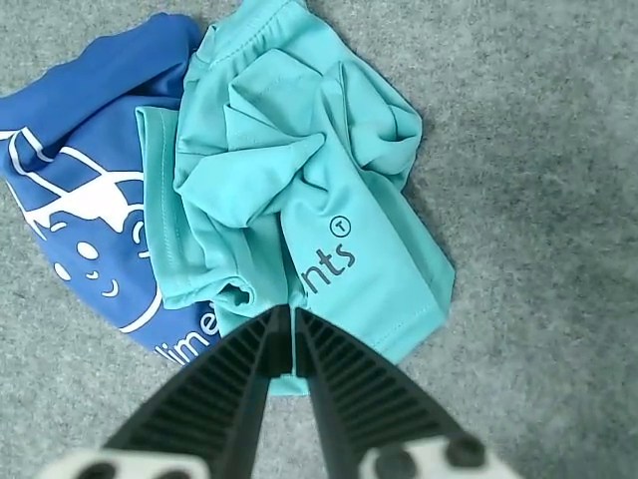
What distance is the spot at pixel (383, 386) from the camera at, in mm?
The spot at pixel (383, 386) lies at roughly 94 mm from the camera.
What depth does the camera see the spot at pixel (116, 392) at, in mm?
In camera coordinates, the spot at pixel (116, 392) has a depth of 290 mm.
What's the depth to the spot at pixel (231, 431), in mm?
From the viewpoint of this photo, the spot at pixel (231, 431) is 83 mm away.
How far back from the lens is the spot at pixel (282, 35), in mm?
The spot at pixel (282, 35) lies at roughly 243 mm from the camera.
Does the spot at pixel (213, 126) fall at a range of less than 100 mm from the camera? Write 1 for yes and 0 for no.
0
